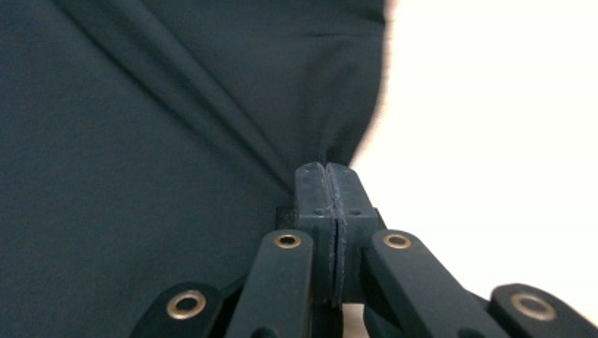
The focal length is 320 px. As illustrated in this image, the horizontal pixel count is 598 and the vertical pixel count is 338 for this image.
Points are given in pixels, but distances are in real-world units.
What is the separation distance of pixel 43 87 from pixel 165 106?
6.3 cm

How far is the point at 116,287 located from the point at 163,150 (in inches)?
2.50

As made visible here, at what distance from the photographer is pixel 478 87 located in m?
0.147

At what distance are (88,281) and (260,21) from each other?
145 millimetres

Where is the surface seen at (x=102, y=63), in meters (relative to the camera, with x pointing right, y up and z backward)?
(-0.102, 0.055, -0.163)

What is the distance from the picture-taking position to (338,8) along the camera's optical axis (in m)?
0.164

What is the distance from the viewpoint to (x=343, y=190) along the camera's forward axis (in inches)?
3.65

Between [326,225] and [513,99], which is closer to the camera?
[326,225]

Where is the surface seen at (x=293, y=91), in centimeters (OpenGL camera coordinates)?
(-0.3, 3.7, -15.3)

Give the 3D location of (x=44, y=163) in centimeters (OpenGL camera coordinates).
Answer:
(-11.9, 0.2, -14.7)

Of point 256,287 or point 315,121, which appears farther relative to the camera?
point 315,121

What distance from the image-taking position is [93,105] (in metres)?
0.159

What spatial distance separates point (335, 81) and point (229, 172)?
0.066 meters

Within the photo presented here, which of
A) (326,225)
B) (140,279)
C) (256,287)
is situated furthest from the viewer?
(140,279)

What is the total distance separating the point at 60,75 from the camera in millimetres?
160

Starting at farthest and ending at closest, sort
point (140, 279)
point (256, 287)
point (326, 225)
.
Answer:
point (140, 279), point (326, 225), point (256, 287)

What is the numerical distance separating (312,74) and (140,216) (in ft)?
0.340

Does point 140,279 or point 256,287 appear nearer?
point 256,287

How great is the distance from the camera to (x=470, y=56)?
5.98 inches

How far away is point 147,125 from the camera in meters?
0.158

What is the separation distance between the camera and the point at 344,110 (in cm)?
14.5

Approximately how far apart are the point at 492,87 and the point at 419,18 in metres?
0.050

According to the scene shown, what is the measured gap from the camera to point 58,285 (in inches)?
4.99
